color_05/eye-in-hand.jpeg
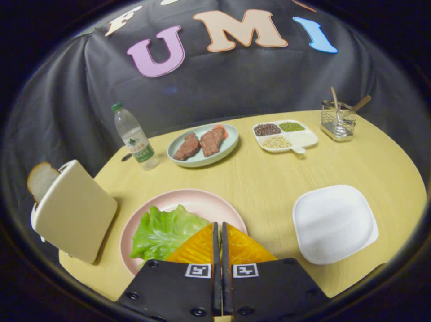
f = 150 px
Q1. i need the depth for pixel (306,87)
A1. 507 mm from the camera.

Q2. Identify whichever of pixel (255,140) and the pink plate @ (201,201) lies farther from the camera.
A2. It would be pixel (255,140).

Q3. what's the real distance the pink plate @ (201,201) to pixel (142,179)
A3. Estimated: 244 mm.

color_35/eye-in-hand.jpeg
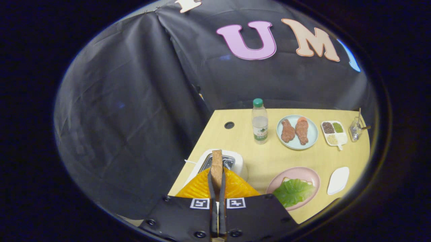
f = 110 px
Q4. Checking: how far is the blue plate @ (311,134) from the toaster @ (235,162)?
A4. It comes to 418 mm.

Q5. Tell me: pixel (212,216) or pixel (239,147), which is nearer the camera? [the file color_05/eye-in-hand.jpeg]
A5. Pixel (212,216), I think.

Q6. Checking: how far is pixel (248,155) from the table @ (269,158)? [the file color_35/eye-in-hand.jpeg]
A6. Roughly 94 mm in a straight line.

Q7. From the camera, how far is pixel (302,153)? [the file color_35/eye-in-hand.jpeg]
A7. Looks like 354 mm.

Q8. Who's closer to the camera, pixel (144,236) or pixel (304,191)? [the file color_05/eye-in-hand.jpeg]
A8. I'd say pixel (144,236).

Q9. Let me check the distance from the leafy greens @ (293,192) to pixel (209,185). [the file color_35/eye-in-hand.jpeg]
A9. About 347 mm, straight-line.

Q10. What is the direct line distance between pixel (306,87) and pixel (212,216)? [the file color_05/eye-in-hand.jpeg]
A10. Just about 722 mm.

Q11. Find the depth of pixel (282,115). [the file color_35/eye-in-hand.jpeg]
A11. Somewhere near 554 mm.

